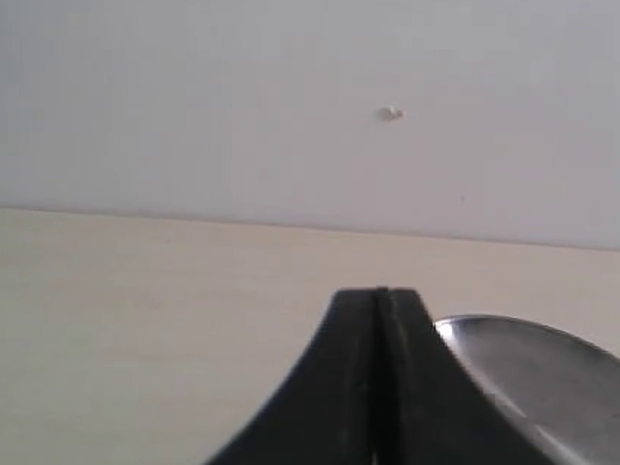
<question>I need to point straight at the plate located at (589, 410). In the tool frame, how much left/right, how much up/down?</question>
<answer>To center the plate located at (589, 410) on the tool axis, the gripper moves 14.7 cm to the right and 27.6 cm down.</answer>
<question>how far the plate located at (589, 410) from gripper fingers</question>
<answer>Measured at the fingertips, my distance to the plate located at (589, 410) is 44.1 cm.</answer>
